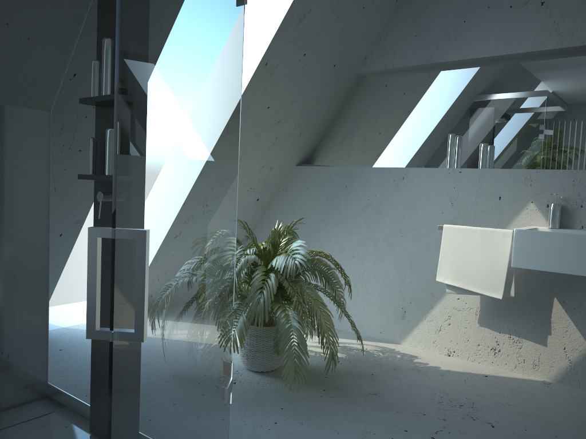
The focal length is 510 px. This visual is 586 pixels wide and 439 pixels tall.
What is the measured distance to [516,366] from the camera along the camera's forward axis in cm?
306

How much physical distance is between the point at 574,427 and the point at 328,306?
1869 mm

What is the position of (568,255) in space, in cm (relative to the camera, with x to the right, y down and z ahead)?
(137, 18, 252)

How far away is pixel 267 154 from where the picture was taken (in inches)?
146

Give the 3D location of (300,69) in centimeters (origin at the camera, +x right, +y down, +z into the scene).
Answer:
(5, -98, 329)

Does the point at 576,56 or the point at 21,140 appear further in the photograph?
the point at 576,56

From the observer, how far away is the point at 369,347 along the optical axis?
3421 millimetres

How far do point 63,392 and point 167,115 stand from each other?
199cm

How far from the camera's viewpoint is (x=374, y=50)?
11.8 ft

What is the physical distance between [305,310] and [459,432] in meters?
0.89

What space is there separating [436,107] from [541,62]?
682 millimetres

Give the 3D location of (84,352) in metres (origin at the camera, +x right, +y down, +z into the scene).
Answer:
(-0.92, 0.59, 2.25)

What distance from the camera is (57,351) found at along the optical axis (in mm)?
2395

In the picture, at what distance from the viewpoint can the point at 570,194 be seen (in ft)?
9.38

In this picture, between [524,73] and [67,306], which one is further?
[524,73]

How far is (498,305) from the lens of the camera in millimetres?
3116

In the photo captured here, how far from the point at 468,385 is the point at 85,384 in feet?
6.55

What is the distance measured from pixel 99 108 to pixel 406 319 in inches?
95.2

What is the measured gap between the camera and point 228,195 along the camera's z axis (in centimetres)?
147

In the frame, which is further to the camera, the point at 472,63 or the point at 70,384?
the point at 472,63

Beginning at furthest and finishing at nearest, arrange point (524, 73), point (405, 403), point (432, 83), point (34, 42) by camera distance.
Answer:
1. point (432, 83)
2. point (524, 73)
3. point (405, 403)
4. point (34, 42)

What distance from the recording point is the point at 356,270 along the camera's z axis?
147 inches

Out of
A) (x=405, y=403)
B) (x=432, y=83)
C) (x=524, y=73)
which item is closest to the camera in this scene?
(x=405, y=403)
